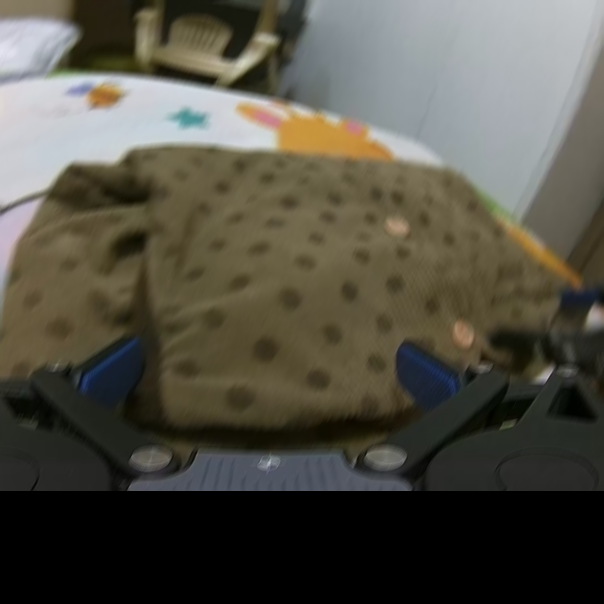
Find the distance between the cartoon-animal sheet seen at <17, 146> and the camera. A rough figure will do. Around 26cm
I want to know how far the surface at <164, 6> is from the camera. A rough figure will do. Around 109cm
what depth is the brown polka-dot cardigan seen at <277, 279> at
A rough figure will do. Around 17cm
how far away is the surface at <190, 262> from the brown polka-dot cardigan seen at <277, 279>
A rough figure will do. Around 4cm
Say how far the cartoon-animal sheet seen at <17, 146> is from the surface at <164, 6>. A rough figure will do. Around 111cm
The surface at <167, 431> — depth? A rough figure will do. Around 13cm
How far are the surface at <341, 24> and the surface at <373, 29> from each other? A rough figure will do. Around 19cm
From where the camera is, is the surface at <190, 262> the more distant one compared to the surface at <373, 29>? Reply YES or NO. NO
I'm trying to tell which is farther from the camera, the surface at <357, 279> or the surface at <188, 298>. The surface at <357, 279>
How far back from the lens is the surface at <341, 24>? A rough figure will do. Around 128cm
